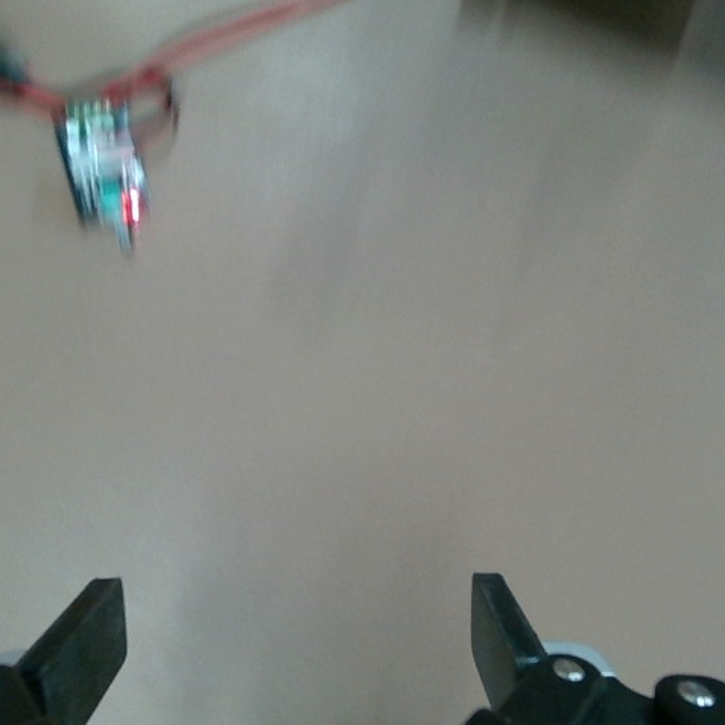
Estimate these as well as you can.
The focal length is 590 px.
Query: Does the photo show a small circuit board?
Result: Yes
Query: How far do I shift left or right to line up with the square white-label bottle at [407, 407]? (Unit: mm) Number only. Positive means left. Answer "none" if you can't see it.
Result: none
